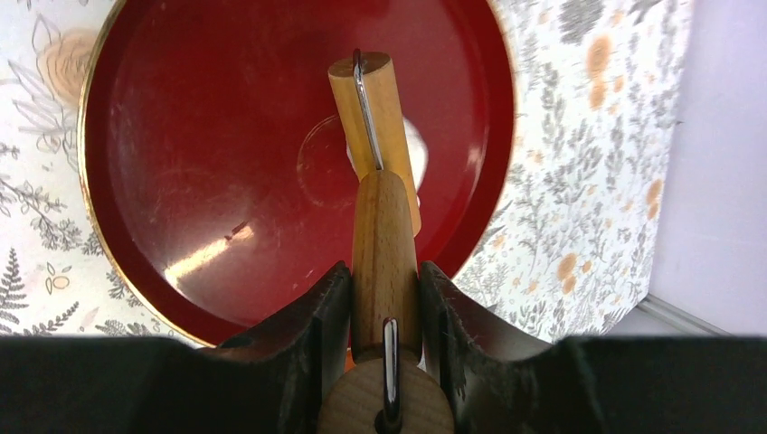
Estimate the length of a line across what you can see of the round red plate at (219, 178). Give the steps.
True size ≈ 29.5 cm
Opposite edges: (83, 171), (505, 171)
Size in the image = 505 − 83 = 422 px
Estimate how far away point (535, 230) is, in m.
0.45
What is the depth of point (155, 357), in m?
0.03
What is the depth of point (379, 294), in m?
0.12
